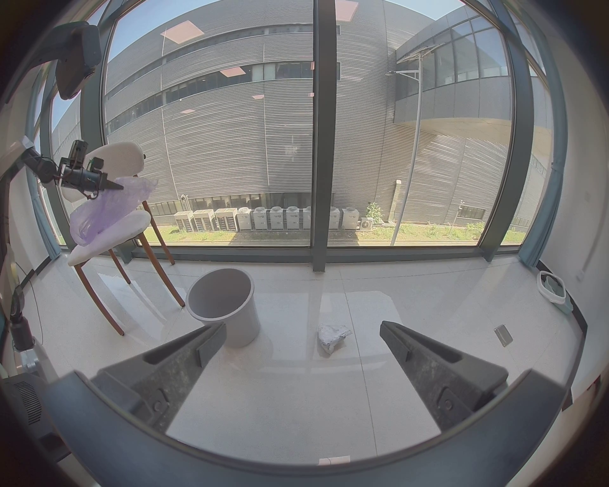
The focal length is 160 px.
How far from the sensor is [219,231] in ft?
3.149

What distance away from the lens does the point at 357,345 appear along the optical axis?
537mm

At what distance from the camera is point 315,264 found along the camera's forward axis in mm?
865

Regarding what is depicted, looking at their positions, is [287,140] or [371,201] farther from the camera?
[371,201]

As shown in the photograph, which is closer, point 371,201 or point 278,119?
point 278,119

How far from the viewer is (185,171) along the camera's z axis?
0.755 meters

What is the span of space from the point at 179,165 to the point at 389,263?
1.361m

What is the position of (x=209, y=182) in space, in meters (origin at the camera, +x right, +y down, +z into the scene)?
(-0.519, -0.340, 0.800)

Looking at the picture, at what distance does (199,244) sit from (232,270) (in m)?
0.634

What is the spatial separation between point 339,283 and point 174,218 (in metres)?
1.097

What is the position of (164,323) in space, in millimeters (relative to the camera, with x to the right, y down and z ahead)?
(-630, 359, 563)

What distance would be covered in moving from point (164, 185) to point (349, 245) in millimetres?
1208

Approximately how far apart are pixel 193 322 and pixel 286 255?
583mm

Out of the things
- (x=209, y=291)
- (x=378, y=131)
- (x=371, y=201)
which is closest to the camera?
(x=209, y=291)

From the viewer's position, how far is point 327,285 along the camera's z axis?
0.813 meters

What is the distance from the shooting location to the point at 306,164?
2.472ft

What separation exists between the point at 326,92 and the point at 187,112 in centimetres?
69.0

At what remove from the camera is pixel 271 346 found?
1.806 ft

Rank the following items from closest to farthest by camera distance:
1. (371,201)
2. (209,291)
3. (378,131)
(209,291)
(378,131)
(371,201)

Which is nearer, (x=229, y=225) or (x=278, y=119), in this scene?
(x=278, y=119)

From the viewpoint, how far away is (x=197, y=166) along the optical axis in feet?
2.451

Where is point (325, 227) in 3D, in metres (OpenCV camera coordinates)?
(0.099, -0.076, 0.742)

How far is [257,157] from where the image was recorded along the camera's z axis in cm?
73.7
